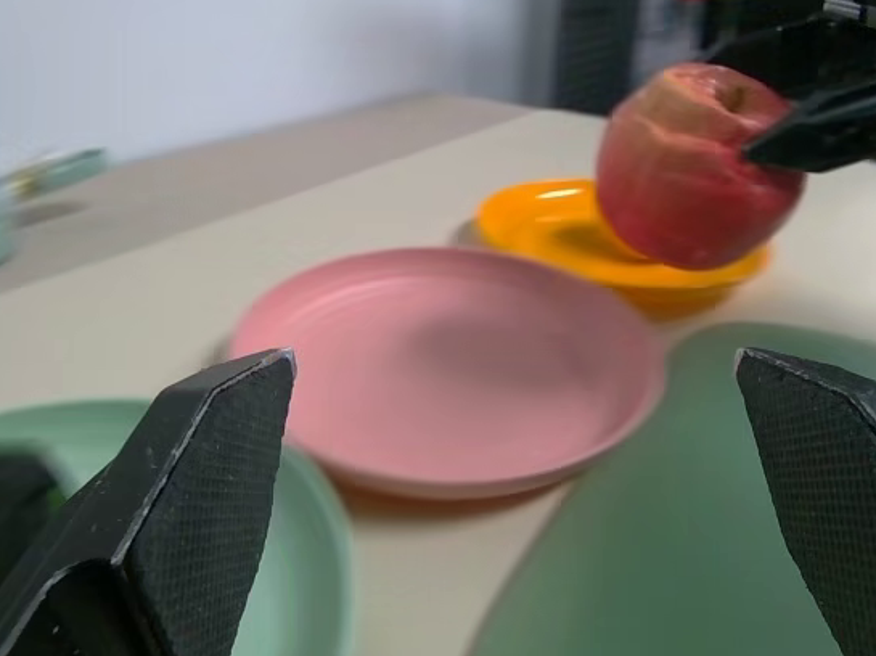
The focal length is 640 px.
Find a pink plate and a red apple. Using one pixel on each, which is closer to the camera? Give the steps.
Pink plate: pixel (466, 373), depth ≈ 29.7 cm
Red apple: pixel (680, 196), depth ≈ 22.5 cm
Compare the depths: 22.5 < 29.7
Answer: red apple
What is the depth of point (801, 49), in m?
0.27
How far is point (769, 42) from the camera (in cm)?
26.5
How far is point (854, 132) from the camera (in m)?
0.20
